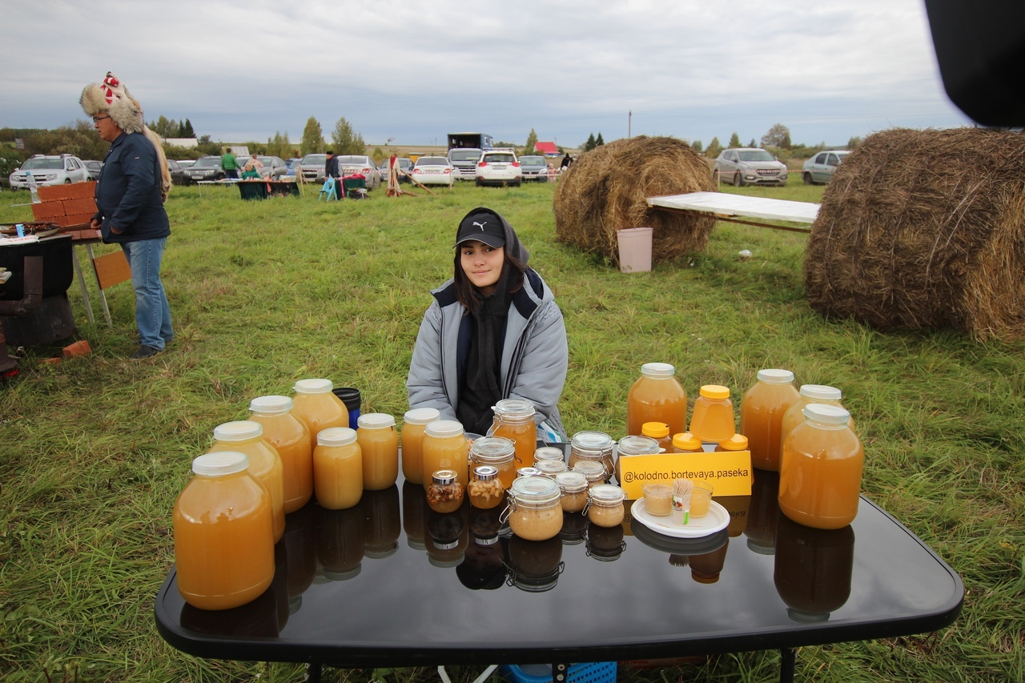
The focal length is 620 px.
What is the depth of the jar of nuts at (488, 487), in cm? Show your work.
Endpoints: (486, 465), (486, 509)
True span ≈ 12.2 cm
Span in pixels = 509 − 465 = 44 px
Distance from the camera = focal length × true span / span in pixels = 620 × 12.2 / 44 = 171.9 cm
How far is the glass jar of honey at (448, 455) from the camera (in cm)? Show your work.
Endpoints: (461, 424), (462, 487)
True span ≈ 17.6 cm
Span in pixels = √((462 − 461)² + (487 − 424)²) = 63 px
Distance from the camera = focal length × true span / span in pixels = 620 × 17.6 / 63 = 173.2 cm
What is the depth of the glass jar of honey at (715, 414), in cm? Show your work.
Endpoints: (712, 384), (712, 443)
True span ≈ 17.8 cm
Span in pixels = 443 − 384 = 59 px
Distance from the camera = focal length × true span / span in pixels = 620 × 17.8 / 59 = 187.1 cm
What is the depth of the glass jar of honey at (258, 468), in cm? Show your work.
Endpoints: (215, 428), (284, 527)
True span ≈ 28.0 cm
Span in pixels = √((284 − 215)² + (527 − 428)²) = 121 px
Distance from the camera = focal length × true span / span in pixels = 620 × 28.0 / 121 = 143.5 cm
